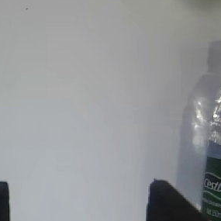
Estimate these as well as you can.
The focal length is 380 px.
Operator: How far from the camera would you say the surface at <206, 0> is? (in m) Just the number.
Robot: 0.384
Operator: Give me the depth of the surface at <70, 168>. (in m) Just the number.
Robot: 0.384
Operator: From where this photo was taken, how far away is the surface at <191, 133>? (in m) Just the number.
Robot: 0.383
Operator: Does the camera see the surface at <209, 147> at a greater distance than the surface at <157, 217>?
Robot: yep
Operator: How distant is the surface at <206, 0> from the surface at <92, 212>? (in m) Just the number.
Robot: 0.237
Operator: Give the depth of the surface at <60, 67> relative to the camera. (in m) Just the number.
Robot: 0.386
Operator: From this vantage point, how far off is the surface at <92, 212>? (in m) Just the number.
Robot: 0.383
